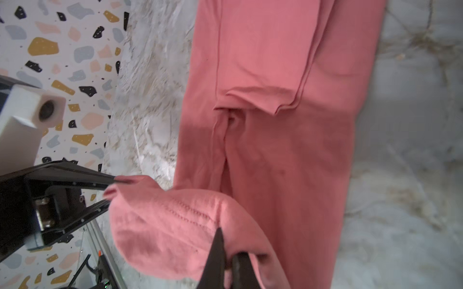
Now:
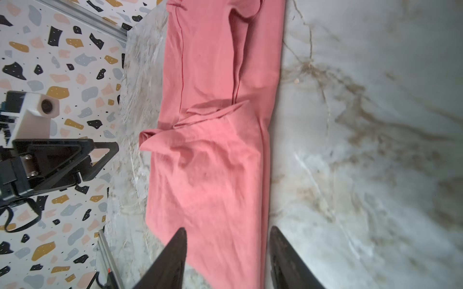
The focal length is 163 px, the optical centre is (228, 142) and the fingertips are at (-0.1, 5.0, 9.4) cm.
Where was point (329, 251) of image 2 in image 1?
[432, 264]
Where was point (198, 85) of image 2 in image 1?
[242, 62]
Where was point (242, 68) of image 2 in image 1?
[319, 48]
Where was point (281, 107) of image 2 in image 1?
[372, 88]
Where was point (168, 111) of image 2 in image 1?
[199, 90]
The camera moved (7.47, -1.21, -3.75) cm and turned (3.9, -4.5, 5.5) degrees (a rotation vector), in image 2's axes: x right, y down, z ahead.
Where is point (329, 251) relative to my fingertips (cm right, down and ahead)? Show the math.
Match in image 1: (432, 264)
Lens distortion: small
With the camera's turn undone = (432, 264) rotated by (-3.9, 4.5, -5.5) degrees = (496, 274)
Parallax in x = 496 - 329 = 167 px
Pixels from centre = 496 - 228 = 268 px
Depth = (focal length · move right - pixels from centre · move ahead) / parallax = (163 · 7.47 - 268 · (-3.75)) / 167 = (1217.61 - (-1005)) / 167 = 2222.61 / 167 = 13.3 cm
Right of the camera ≈ 8.3 cm
Down from the camera ≈ 8.4 cm
Offset = (right, down, depth) - fingertips = (8.3, 8.4, 13.3) - (-0.1, 5.0, 9.4) = (8.4, 3.4, 3.9) cm
Would the fingertips close on that exact spot? no
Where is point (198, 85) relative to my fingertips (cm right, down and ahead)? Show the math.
Match in image 1: (242, 62)
Lens distortion: small
With the camera's turn undone = (242, 62) rotated by (-3.9, 4.5, -5.5) degrees = (247, 73)
Parallax in x = 247 - 198 = 49 px
Pixels from centre = 247 - 228 = 19 px
Depth = (focal length · move right - pixels from centre · move ahead) / parallax = (163 · 7.47 - 19 · (-3.75)) / 49 = (1217.61 - (-71.25)) / 49 = 1288.86 / 49 = 26.3 cm
Right of the camera ≈ -4.9 cm
Down from the camera ≈ -8.7 cm
Offset = (right, down, depth) - fingertips = (-4.9, -8.7, 26.3) - (-0.1, 5.0, 9.4) = (-4.8, -13.7, 16.9) cm
Would the fingertips close on that exact spot? no
